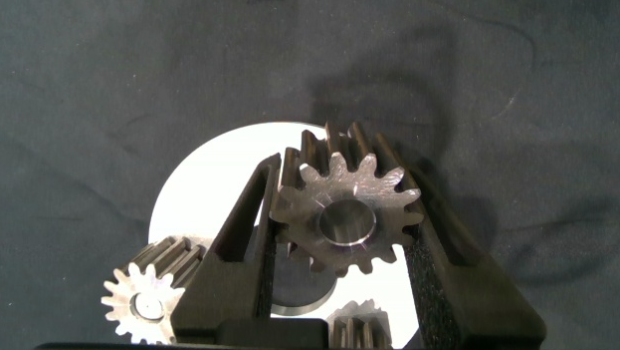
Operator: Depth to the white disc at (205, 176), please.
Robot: Roughly 14.7 centimetres
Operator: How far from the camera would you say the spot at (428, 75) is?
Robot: Roughly 13.0 centimetres
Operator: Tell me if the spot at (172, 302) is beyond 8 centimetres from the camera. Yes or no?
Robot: Yes
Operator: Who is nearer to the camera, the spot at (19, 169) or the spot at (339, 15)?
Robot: The spot at (339, 15)
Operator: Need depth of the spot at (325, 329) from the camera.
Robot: Roughly 6.3 centimetres
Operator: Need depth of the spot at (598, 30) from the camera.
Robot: Roughly 12.0 centimetres
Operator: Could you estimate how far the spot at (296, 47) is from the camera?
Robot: Roughly 13.3 centimetres
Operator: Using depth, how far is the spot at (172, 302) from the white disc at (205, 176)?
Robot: Roughly 5.4 centimetres
